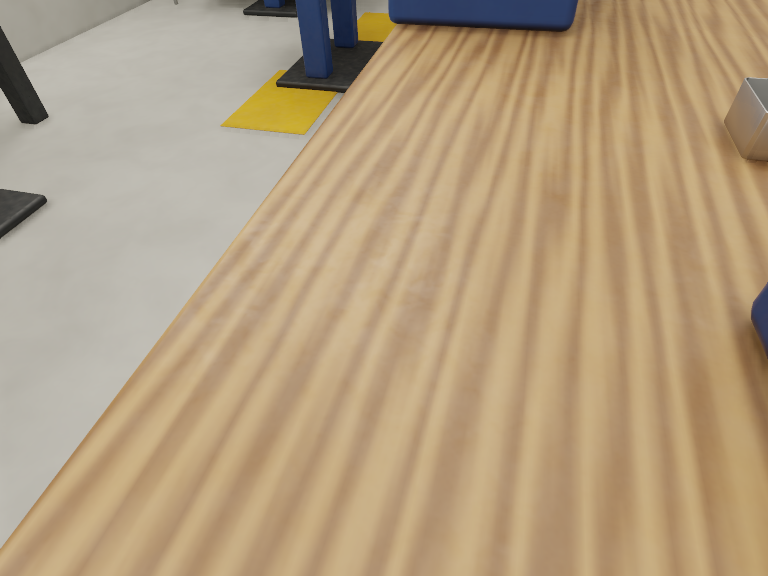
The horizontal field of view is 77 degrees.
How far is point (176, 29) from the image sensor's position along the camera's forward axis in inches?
169.10

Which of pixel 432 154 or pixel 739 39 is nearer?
pixel 432 154

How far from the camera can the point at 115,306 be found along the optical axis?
1868 mm

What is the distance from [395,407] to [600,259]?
388 mm

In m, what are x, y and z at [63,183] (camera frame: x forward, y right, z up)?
(2.516, -1.675, 0.546)

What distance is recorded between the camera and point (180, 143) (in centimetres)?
278.8

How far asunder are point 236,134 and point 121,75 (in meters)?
1.44

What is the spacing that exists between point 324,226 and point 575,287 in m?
0.39

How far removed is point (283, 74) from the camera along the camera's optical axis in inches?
132.11

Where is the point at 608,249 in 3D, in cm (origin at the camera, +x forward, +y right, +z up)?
(72.1, 33.6, 5.8)

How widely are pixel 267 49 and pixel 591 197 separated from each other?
3744mm

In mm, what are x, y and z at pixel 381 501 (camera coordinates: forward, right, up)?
(468, -2, -207)

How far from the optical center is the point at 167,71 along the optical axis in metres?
3.59

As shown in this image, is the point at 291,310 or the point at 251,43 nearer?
the point at 291,310

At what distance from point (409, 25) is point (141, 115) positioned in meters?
2.28

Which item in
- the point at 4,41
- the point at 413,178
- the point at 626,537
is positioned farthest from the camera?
the point at 4,41

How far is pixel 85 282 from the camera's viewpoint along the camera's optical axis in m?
1.97

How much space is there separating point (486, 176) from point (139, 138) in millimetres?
2650

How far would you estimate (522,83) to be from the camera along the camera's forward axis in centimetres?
115.8

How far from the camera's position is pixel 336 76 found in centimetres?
329.8

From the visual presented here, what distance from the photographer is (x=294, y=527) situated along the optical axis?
1.486 feet

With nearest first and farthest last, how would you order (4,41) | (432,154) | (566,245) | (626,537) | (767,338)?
(626,537) < (767,338) < (566,245) < (432,154) < (4,41)

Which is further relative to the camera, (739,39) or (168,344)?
(739,39)
